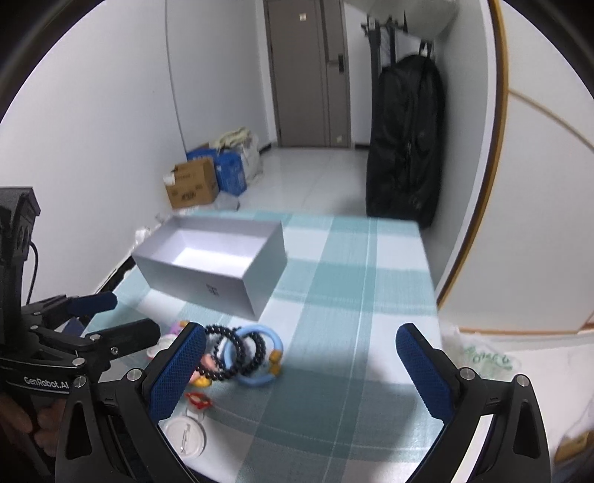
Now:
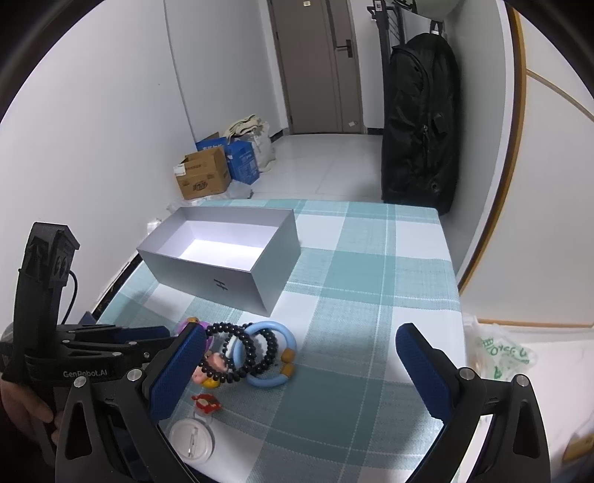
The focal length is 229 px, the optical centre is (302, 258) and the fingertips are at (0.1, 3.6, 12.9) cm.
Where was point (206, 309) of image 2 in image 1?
[197, 313]
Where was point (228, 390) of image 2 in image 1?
[219, 388]
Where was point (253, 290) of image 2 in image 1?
[243, 296]
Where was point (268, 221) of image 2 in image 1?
[257, 232]
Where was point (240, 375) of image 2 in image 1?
[231, 374]
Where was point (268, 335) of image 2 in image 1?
[257, 338]
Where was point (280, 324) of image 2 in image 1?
[268, 327]
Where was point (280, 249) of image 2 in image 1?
[269, 258]
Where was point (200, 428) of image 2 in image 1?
[192, 425]
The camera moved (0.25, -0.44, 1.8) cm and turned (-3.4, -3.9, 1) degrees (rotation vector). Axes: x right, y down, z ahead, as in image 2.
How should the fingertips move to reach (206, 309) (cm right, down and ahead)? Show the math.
Match in image 1: (197, 313)
Lens distortion: too large to triangulate
Depth ~ 23.2 cm
Right of the camera ~ -10.6 cm
Down from the camera ~ 5.7 cm
Offset = (right, down, depth) - fingertips = (-10.6, 5.7, 23.2) - (0.1, 3.6, 12.9) = (-10.7, 2.1, 10.3) cm
If I closed now, would that point be between the fingertips? no
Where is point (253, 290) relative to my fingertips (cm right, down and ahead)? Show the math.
Match in image 1: (243, 296)
Lens distortion: small
Without the rotation = (243, 296) rotated by (3.4, 3.9, -1) degrees = (260, 283)
Parallax in x = 260 - 253 = 7 px, too small to triangulate
Depth ~ 19.1 cm
Right of the camera ~ -4.2 cm
Down from the camera ~ 2.8 cm
Offset = (right, down, depth) - fingertips = (-4.2, 2.8, 19.1) - (0.1, 3.6, 12.9) = (-4.3, -0.8, 6.2) cm
If I closed now, would that point be between the fingertips? no
